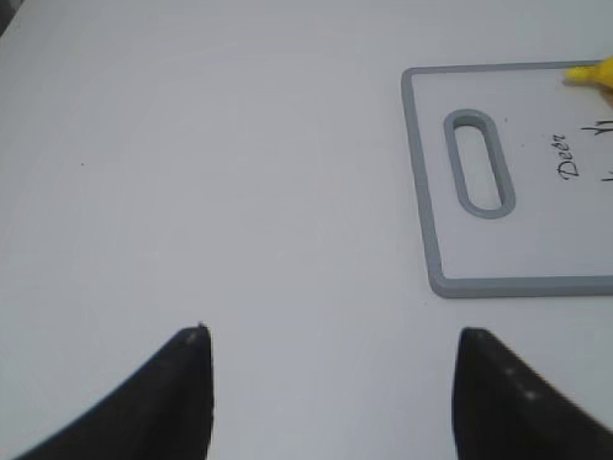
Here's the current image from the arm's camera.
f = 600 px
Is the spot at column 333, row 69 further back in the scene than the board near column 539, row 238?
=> yes
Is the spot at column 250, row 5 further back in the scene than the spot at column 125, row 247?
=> yes
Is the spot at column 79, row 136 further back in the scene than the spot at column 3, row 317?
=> yes
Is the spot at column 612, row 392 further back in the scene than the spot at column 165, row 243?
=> no
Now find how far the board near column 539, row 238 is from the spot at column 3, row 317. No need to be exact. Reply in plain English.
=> About 354 mm, straight-line.
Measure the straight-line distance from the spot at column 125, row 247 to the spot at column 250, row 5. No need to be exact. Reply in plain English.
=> approx 309 mm
